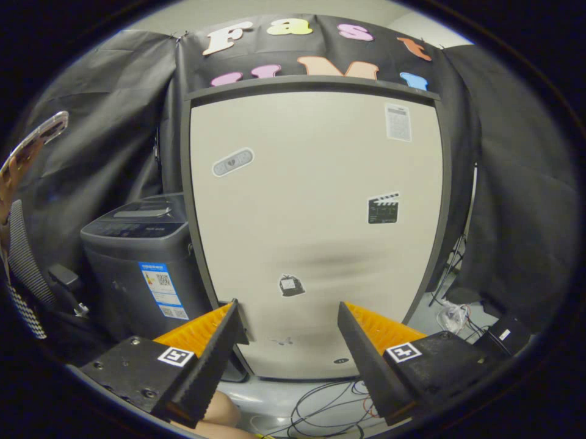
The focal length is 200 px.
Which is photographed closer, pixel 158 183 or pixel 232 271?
pixel 232 271

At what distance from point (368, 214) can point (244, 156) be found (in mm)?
168

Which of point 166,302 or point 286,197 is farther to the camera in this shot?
point 166,302

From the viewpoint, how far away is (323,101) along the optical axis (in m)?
0.20

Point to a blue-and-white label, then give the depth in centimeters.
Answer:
(163, 289), 30.0 centimeters

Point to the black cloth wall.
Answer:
(97, 122)

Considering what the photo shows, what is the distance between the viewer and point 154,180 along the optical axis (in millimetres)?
657

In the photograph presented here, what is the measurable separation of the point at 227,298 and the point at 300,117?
0.30 metres

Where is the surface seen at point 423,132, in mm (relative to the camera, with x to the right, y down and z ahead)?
(170, -133, 197)

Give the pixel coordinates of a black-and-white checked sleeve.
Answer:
[22,268]

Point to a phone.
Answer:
(46,128)

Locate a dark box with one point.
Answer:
(500, 335)

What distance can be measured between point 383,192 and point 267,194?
13.9cm

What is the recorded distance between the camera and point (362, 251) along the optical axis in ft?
0.79

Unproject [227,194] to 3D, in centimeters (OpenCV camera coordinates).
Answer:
(-7.9, -3.5, 23.5)

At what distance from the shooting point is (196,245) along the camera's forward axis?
257 mm

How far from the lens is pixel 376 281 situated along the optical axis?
0.25m

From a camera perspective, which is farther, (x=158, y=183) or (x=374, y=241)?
(x=158, y=183)

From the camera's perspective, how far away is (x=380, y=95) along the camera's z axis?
18.5 centimetres

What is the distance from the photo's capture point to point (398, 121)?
7.69 inches

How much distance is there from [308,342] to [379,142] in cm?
36.5

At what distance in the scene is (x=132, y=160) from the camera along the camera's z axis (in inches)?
21.64

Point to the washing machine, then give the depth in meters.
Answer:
(141,261), 0.286 meters
